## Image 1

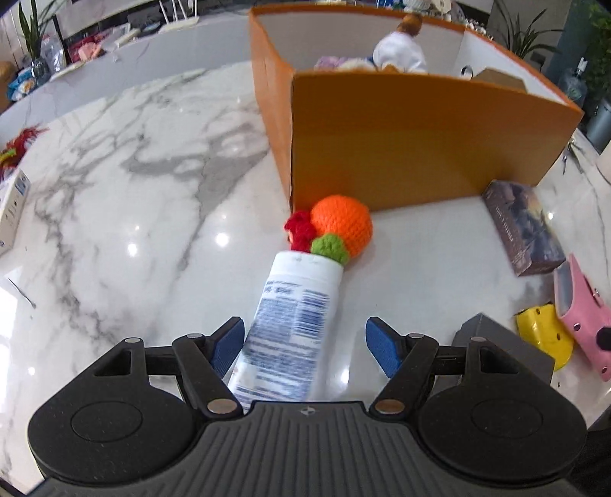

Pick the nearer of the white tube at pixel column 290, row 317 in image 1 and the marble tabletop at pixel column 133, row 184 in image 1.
the white tube
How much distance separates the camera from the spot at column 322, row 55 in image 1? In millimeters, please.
~274 millimeters
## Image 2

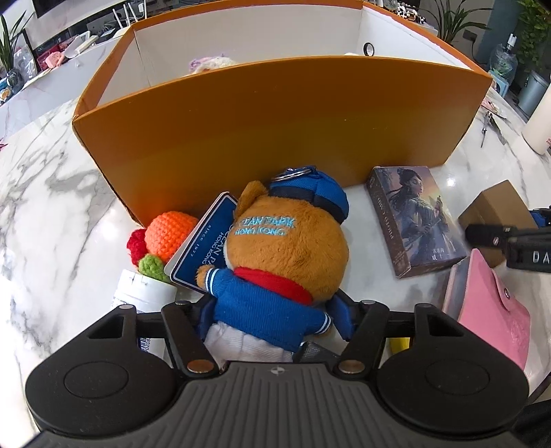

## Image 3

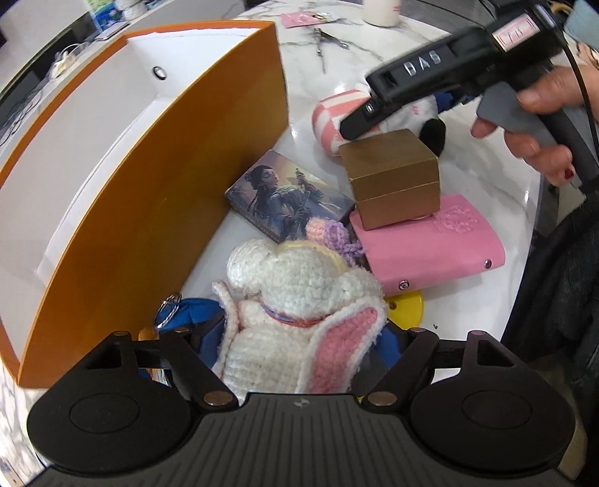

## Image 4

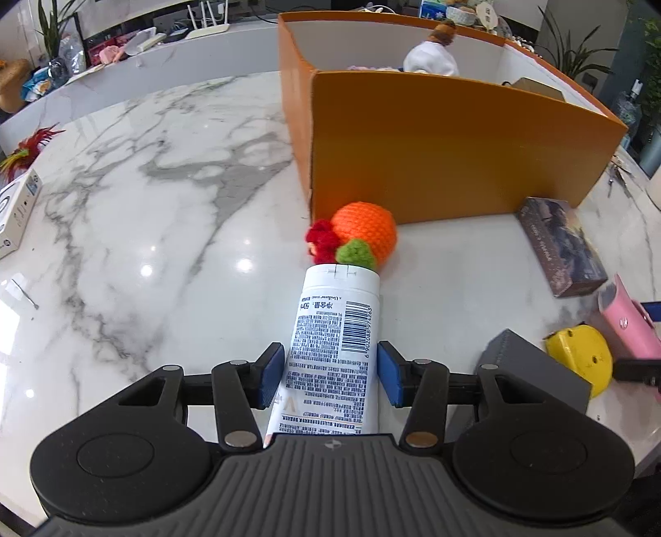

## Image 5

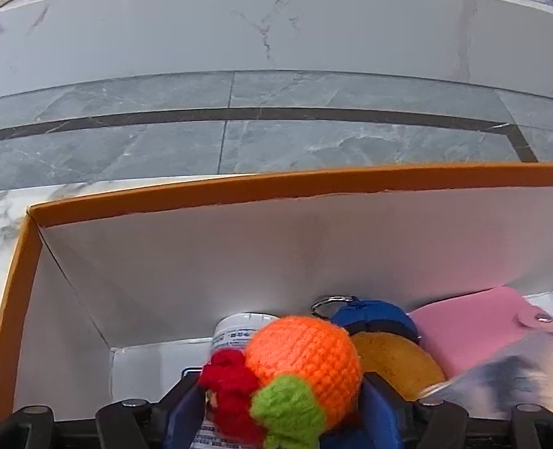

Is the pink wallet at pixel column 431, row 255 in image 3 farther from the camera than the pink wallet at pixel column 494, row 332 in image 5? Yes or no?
no
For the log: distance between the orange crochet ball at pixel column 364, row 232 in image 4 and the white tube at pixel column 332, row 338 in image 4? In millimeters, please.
~64 millimeters
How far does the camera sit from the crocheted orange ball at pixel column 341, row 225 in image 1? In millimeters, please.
~163 millimeters
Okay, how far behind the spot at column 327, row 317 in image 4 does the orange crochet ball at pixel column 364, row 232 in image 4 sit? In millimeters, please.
~28 millimeters
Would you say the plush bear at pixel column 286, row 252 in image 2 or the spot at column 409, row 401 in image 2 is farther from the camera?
the plush bear at pixel column 286, row 252 in image 2
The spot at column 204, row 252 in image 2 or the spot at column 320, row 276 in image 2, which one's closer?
the spot at column 320, row 276 in image 2
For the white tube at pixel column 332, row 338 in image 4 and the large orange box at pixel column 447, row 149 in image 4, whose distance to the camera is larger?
the large orange box
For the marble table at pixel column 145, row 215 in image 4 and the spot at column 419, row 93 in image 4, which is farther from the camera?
the marble table at pixel column 145, row 215 in image 4
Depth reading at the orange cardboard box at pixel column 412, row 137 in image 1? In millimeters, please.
~152 millimeters
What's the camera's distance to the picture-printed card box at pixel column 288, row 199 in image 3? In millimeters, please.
~200 millimeters
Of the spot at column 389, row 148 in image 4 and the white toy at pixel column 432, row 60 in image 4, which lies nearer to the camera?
the spot at column 389, row 148 in image 4
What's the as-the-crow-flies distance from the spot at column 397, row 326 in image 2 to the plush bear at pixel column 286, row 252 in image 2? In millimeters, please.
~58 millimeters
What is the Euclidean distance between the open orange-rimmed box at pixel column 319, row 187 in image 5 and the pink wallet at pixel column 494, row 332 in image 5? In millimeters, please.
~113 millimeters
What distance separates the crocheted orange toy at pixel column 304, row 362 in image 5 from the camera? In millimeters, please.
~122 millimeters
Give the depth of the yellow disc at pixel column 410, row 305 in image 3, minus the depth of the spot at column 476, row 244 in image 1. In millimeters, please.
-34 millimeters
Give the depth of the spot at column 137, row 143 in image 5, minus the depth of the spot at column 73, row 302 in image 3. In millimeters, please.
915 millimeters
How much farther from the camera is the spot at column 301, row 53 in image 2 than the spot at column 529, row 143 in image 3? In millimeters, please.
155 millimeters
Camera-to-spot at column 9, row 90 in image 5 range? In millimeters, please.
~1222 millimeters
